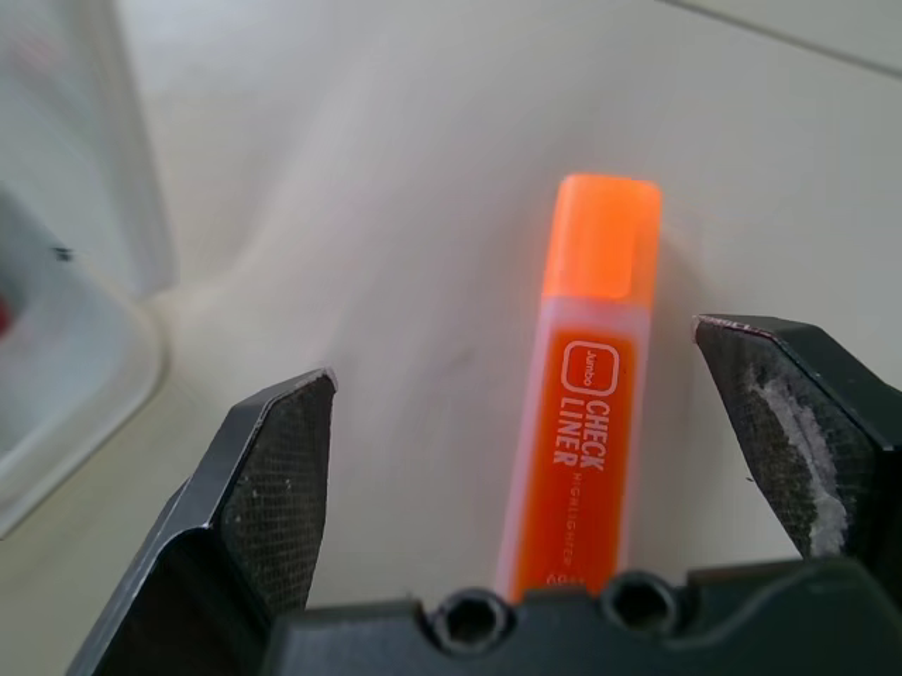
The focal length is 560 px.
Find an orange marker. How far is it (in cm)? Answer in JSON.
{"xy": [565, 528], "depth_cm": 10.4}
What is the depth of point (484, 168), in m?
0.154
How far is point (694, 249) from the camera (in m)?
0.141
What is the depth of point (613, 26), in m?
0.176
